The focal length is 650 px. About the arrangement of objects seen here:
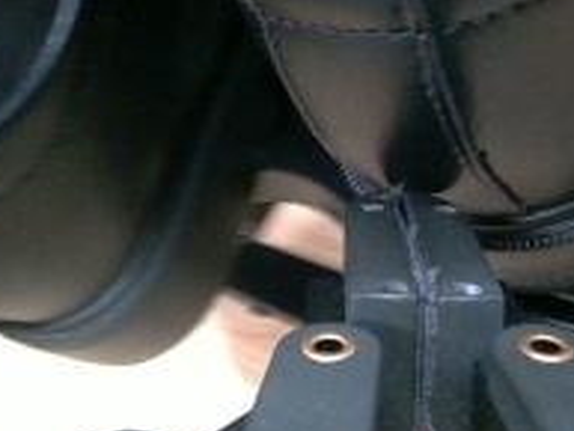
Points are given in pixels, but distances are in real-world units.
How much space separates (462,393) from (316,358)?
0.02 meters

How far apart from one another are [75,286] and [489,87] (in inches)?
4.87

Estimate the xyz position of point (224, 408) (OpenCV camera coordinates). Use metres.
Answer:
(-0.026, 0.084, 0.284)

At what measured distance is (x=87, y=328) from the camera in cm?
17.9

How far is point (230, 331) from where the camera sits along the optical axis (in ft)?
1.01

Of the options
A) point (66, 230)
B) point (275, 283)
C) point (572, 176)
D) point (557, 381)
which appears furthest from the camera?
point (275, 283)

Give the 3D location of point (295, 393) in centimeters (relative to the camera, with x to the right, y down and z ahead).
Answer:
(0.1, 1.8, 6.4)

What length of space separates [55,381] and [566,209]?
0.29 meters

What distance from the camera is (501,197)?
0.10 meters

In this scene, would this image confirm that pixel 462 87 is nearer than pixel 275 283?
Yes

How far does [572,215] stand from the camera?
0.337ft

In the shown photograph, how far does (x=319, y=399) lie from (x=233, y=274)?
9.84 inches

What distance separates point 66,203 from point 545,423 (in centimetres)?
12.3

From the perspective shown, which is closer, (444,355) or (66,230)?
(444,355)

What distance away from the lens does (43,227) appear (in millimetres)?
153

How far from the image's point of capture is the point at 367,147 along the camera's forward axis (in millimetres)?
104

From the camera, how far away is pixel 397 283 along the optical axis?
0.265 ft

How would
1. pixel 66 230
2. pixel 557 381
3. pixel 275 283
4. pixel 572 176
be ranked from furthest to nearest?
pixel 275 283, pixel 66 230, pixel 572 176, pixel 557 381

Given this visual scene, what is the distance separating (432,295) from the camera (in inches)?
3.07

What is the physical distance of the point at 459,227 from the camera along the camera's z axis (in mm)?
92

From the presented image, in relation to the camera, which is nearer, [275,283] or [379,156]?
[379,156]

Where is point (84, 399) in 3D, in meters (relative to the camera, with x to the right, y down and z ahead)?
(-0.095, 0.088, 0.319)

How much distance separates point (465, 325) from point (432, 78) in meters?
0.03
